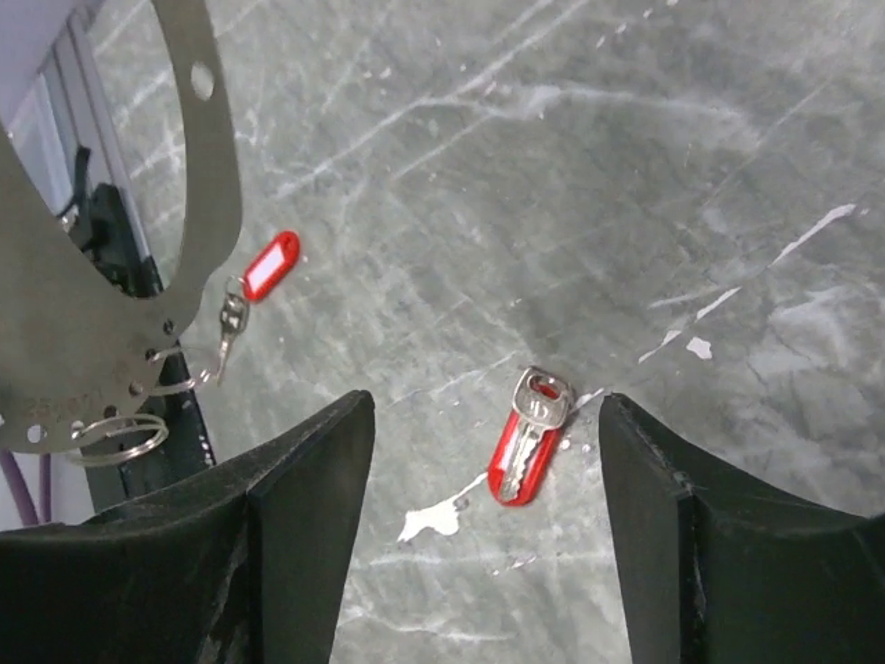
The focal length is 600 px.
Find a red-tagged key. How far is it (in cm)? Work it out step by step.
Position in the image: (541, 400)
Edges: (501, 502), (552, 376)
Apparent span = sqrt((552 - 501)^2 + (502 - 376)^2) = 136 px
Physical span: about 5.2 cm
Distance = focal length * physical span / apparent span = 600 * 5.2 / 136 = 22.9 cm
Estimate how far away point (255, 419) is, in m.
0.322
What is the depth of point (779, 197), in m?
0.192
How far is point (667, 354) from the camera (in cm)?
20.6
